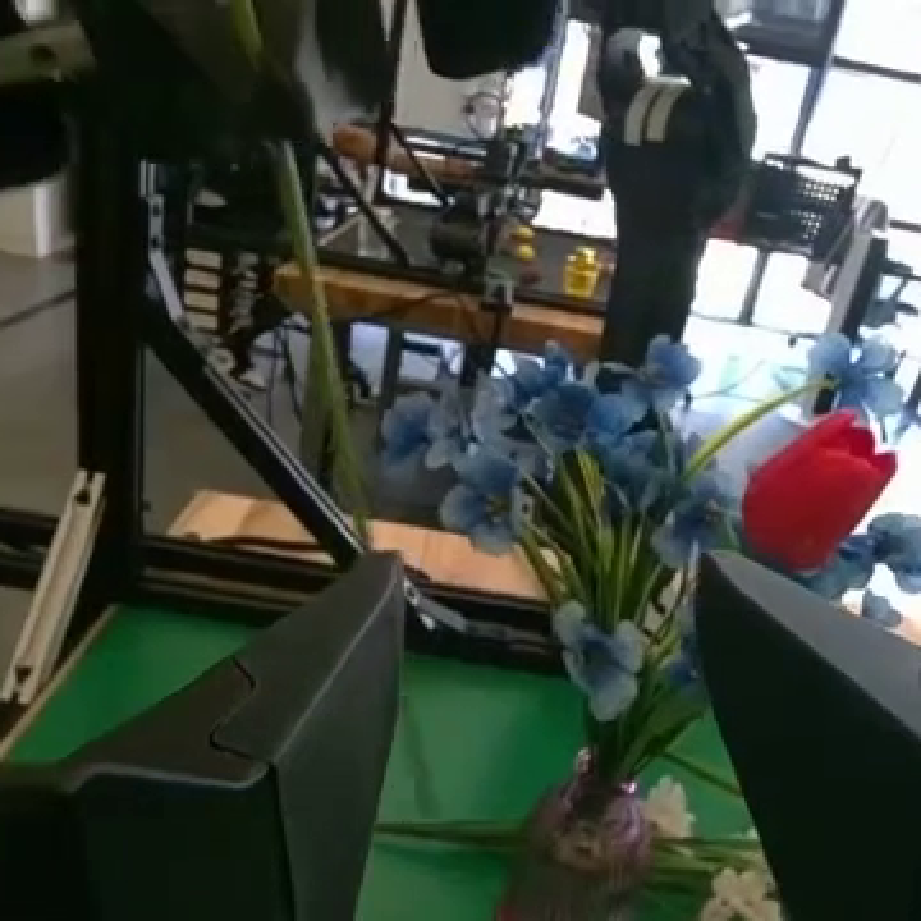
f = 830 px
Input: Sideways distance, fingertips to the pink vase seen at (587, 832)? A rough figure will do.
Output: right: 3 cm
Input: How far forward of the tool tip is the pink vase seen at (587, 832), along the tool axis? A rough figure will do.
Output: ~19 cm
Input: Vertical misalignment, gripper frame, to the pink vase seen at (587, 832): how much and which way? A rough figure will do.
Output: down: 23 cm
